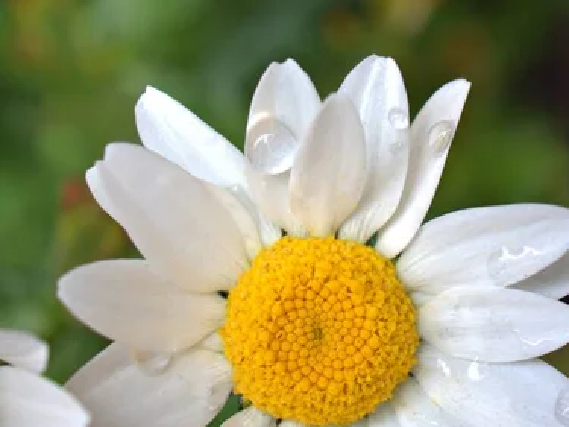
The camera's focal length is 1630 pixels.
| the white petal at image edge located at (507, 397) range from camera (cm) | 9 |
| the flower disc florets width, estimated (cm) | 1 |
